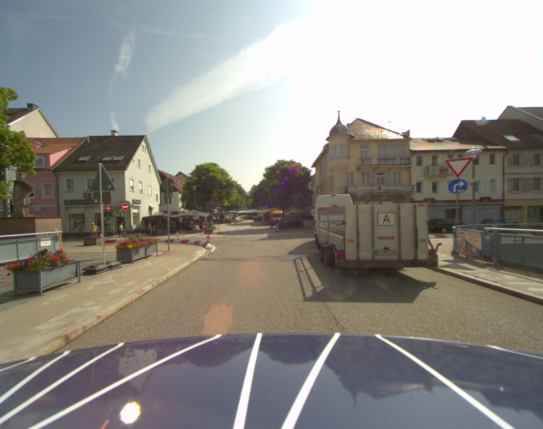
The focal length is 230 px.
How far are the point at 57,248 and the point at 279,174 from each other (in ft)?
92.0

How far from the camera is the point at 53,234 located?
881 centimetres

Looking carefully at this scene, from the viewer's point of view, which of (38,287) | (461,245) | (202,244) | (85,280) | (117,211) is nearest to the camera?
(38,287)

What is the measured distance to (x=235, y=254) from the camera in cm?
1043

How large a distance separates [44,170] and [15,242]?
23.2m

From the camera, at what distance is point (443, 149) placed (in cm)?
2790

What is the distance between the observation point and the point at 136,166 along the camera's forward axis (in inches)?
1133

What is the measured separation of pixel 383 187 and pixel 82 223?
3461cm

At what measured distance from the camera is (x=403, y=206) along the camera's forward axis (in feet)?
91.3

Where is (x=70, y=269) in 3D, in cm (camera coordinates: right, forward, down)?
(-459, 498, 124)

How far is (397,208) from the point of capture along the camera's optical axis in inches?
1093

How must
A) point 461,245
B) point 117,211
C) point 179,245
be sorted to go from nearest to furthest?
point 461,245, point 179,245, point 117,211

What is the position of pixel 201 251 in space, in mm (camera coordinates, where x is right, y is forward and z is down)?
(-3549, 11301, 1845)

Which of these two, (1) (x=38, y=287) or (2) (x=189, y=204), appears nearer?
(1) (x=38, y=287)

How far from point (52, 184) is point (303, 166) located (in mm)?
31036

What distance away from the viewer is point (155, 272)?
21.7ft

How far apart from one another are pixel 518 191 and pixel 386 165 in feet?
55.4

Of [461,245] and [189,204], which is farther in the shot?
[189,204]

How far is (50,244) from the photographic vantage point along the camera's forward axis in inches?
340

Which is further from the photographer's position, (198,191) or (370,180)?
(198,191)

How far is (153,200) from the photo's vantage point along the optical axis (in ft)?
111

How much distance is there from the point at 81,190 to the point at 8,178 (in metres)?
11.4

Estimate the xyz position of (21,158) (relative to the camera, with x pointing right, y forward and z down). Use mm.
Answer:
(-15794, 13789, -3523)
